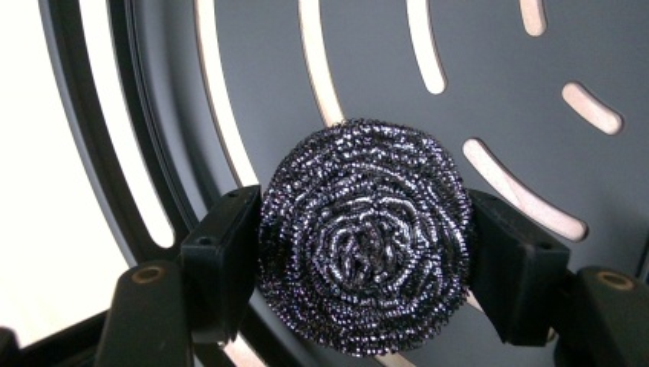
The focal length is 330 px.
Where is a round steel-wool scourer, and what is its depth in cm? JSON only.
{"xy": [366, 227], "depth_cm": 6.5}
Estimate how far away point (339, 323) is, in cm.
6.7
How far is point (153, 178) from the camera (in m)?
0.135
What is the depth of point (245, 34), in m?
0.128
